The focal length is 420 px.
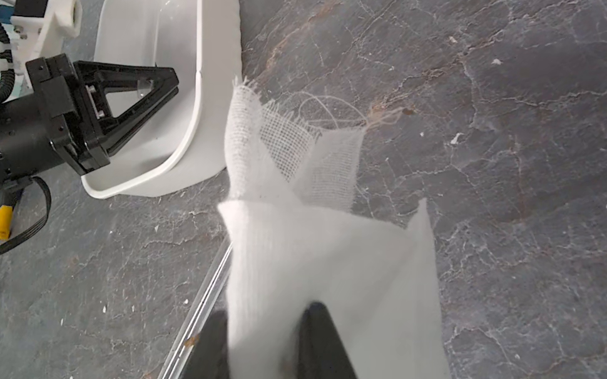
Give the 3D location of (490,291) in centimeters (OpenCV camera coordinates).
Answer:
(9.2, 4.4, 23.4)

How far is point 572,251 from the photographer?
217 mm

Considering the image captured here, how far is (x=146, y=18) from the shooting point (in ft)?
1.477

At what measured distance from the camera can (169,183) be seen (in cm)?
33.8

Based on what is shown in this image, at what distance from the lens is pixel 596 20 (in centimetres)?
22.2

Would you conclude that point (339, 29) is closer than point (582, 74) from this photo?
No

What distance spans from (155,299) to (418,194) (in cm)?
24.5

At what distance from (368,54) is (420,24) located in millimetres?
39

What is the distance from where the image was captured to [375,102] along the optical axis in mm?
288

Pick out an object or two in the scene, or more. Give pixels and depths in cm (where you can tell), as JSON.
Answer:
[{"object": "yellow-and-black-handled screwdriver", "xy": [0, 224], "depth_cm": 57.2}, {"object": "white cloth", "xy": [320, 239]}]

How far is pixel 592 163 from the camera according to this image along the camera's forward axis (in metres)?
0.217

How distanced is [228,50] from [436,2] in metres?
0.167

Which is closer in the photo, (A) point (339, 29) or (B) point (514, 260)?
(B) point (514, 260)

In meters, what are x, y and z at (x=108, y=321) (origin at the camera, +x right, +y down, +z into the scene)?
(-0.187, 0.113, 0.411)

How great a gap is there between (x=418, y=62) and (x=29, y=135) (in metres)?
0.280

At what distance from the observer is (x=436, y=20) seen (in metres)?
0.272

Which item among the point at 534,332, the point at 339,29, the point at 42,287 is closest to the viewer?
the point at 534,332

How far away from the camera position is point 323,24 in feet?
1.066
